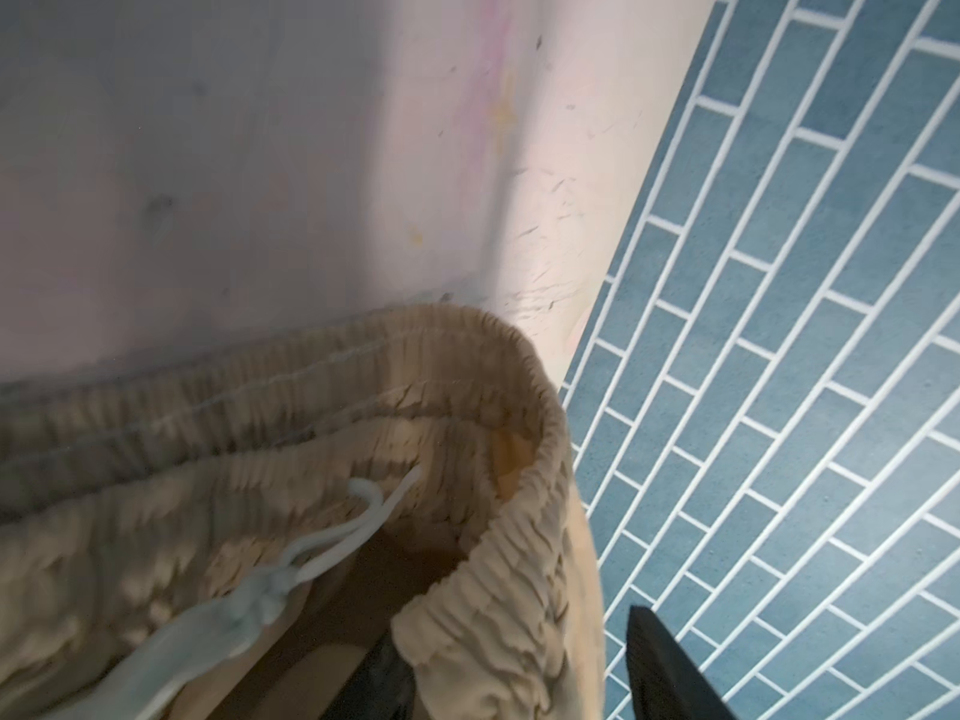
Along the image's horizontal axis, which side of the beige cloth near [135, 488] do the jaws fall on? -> Right.
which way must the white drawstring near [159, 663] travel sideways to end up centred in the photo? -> Right.
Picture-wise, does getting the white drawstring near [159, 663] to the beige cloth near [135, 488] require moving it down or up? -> Up.
